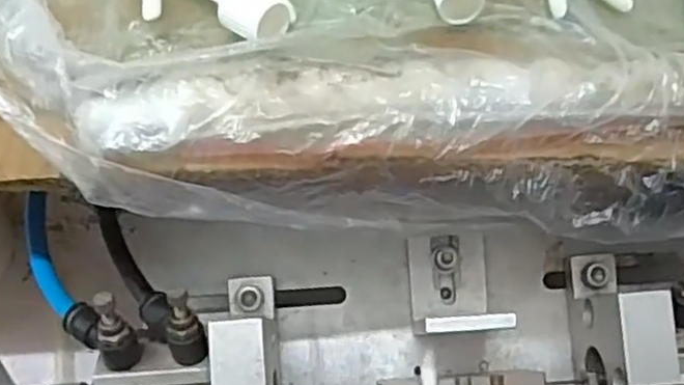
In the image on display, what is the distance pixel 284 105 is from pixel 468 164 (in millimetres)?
67

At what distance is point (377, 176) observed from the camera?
0.270 m

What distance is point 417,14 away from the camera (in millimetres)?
299

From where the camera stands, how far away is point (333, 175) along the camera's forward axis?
0.271 metres

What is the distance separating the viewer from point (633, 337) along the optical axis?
27.9 centimetres

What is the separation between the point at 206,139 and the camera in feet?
0.864

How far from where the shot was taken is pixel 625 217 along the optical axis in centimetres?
27.4

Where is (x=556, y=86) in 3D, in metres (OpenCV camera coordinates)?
(0.075, -0.036, 0.267)

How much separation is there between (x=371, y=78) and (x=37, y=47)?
0.116 meters

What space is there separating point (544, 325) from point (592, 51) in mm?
132

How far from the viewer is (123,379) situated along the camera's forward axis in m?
0.291

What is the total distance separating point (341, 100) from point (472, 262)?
12.1cm

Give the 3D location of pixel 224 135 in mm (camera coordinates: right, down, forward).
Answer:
(-40, -19, 263)

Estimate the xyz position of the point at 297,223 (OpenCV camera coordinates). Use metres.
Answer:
(-0.015, 0.012, 0.276)

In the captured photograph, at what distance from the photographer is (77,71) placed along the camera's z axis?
0.871ft

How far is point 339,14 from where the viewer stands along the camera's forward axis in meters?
0.304
